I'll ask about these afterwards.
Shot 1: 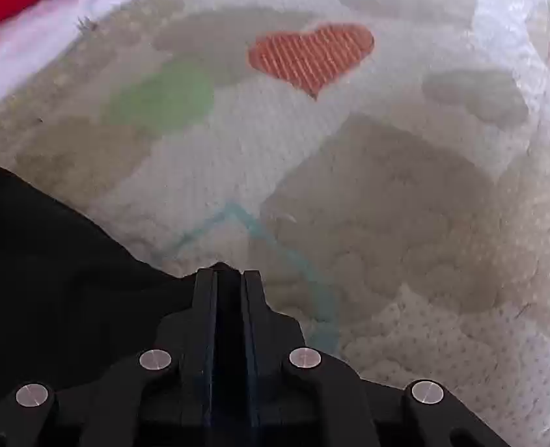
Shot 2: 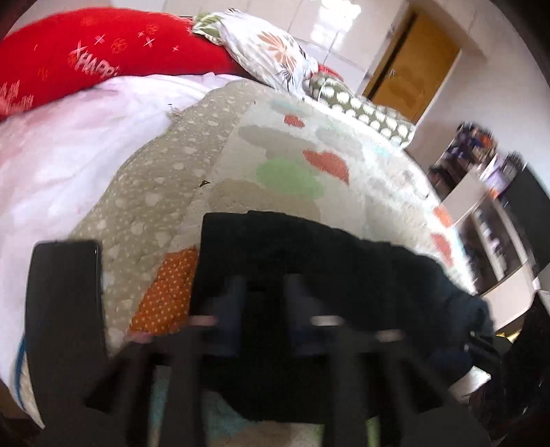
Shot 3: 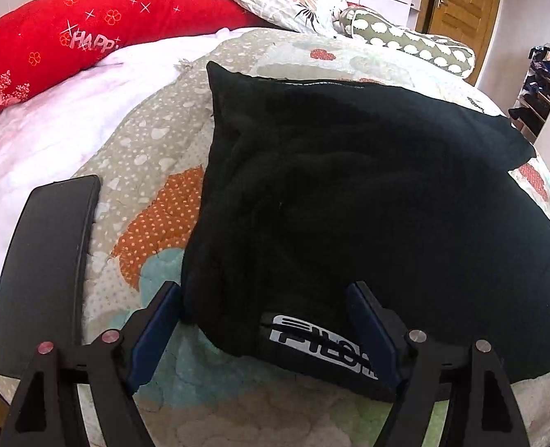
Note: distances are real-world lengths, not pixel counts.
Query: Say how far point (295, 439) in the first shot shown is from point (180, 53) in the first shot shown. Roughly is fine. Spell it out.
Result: Thirty centimetres
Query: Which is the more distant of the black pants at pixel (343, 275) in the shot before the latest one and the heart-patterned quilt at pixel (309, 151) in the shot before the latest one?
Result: The heart-patterned quilt
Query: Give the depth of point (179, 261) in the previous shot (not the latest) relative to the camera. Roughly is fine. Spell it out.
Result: Sixteen centimetres
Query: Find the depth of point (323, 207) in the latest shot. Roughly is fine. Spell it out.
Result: Fourteen centimetres
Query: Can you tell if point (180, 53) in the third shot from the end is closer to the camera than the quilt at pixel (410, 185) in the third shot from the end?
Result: No
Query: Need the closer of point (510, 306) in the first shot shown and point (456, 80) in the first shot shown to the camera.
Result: Point (510, 306) in the first shot shown
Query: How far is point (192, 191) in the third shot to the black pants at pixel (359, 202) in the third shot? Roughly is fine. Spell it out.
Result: Eleven centimetres
